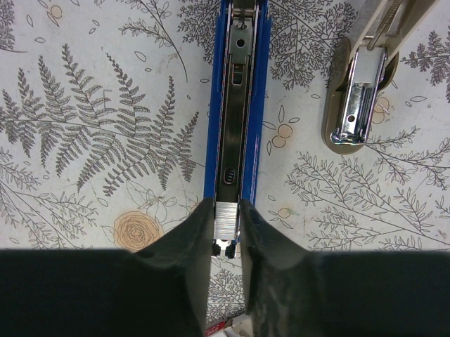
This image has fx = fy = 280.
Could you tell me how far to the left or right the blue stapler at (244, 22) is from the fingers (centimetres)?
0.9 cm right, more or less.

What is the depth value of the blue stapler (centimetres)?
I'd estimate 13.7 cm.

